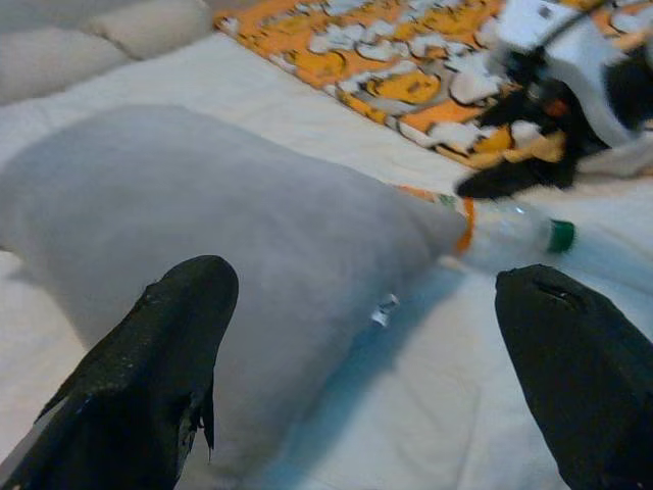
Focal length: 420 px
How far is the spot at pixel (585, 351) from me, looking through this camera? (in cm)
6.9 cm
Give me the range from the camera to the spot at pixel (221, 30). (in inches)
41.0 in
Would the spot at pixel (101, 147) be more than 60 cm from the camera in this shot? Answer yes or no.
No
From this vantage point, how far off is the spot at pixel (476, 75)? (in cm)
57.1 cm
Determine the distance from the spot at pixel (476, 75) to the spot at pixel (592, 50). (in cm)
36.7 cm
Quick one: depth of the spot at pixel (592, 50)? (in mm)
231 mm
